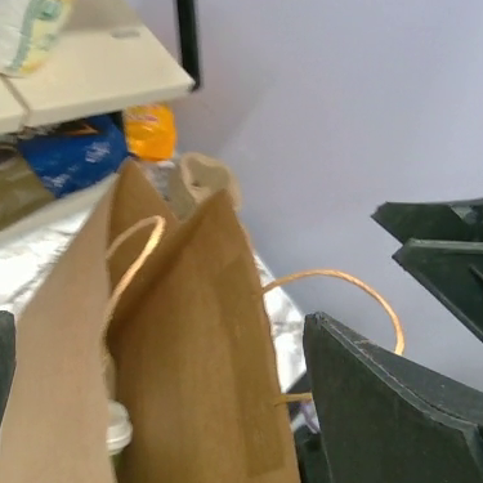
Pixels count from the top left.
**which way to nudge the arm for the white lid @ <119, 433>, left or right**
left

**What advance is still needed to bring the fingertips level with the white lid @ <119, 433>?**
8.4cm

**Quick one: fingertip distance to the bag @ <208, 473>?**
26.3cm

